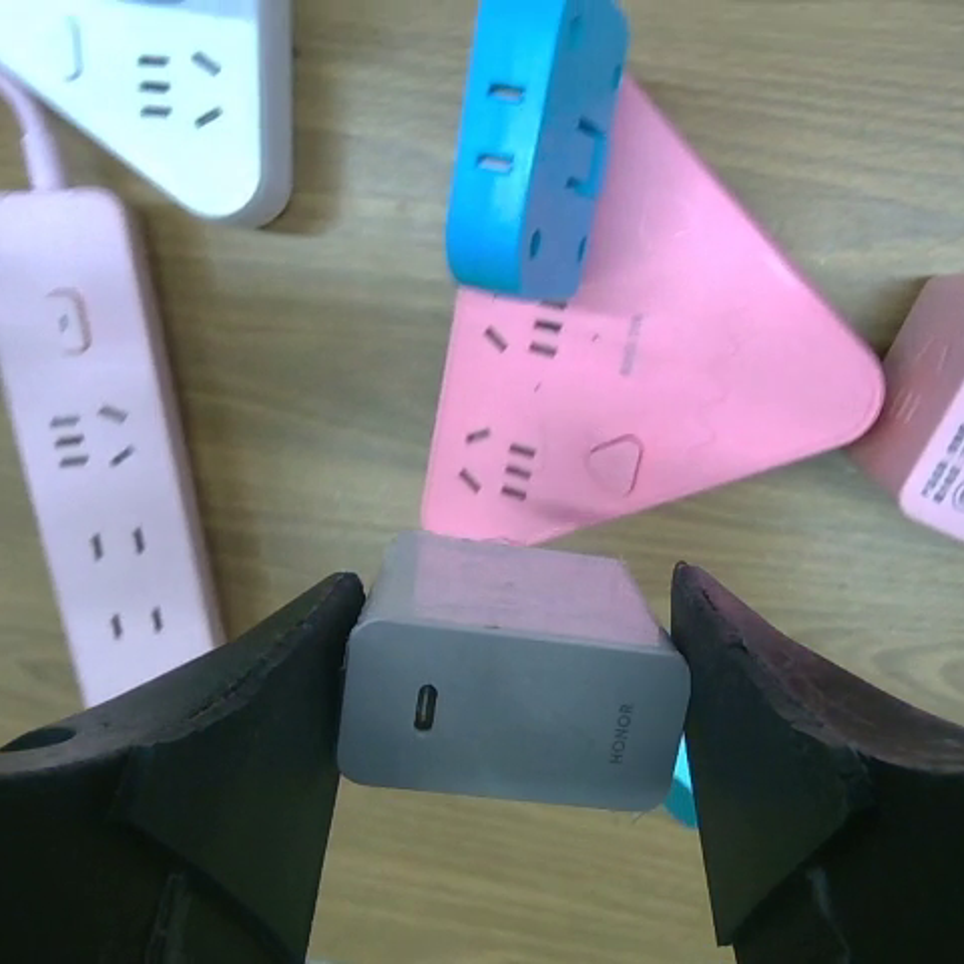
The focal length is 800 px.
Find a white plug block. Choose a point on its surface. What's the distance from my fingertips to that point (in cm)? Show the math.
Where the fingertips would meet: pixel (518, 590), depth ≈ 14.9 cm
White plug block: pixel (57, 262), depth ≈ 23.5 cm
Ahead = object depth − fingertip depth = 23.5 − 14.9 = 8.6 cm
Right of the fingertips ≈ -14.1 cm
Down from the fingertips ≈ -8.7 cm
Straight-line distance = √(ahead² + right² + down²) = √(8.6² + (-14.1)² + (-8.7)²) = 18.7 cm
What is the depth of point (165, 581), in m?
0.261
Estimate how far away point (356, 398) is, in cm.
26.4
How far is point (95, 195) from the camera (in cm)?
23.3
